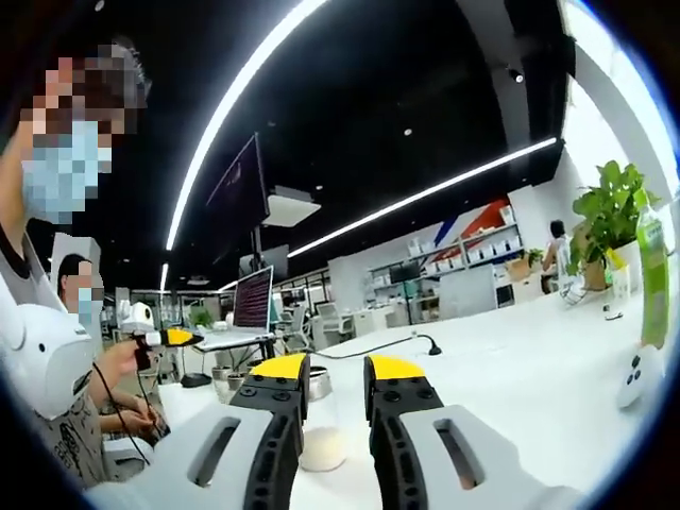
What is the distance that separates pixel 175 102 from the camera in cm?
143.6

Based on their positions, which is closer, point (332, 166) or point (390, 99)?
point (390, 99)

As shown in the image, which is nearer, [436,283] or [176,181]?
[176,181]

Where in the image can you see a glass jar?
[321, 438]

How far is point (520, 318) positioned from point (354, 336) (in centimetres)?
337.0

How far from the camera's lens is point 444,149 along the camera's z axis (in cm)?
300.2

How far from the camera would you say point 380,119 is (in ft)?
7.879

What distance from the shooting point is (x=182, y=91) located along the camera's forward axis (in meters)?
1.355

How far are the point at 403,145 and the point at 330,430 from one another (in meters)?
3.392

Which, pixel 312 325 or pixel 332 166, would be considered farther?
pixel 312 325

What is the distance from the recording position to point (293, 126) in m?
2.358

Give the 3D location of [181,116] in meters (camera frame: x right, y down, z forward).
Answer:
(-1.692, -1.491, 1.628)

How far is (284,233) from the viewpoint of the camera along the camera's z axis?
483.5cm

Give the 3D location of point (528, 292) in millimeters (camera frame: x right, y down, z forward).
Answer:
(2221, 450, 1875)

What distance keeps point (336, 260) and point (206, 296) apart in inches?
142.79

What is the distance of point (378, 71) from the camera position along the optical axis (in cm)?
169.4

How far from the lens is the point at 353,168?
334.9 centimetres

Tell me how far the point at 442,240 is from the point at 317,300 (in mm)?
3458
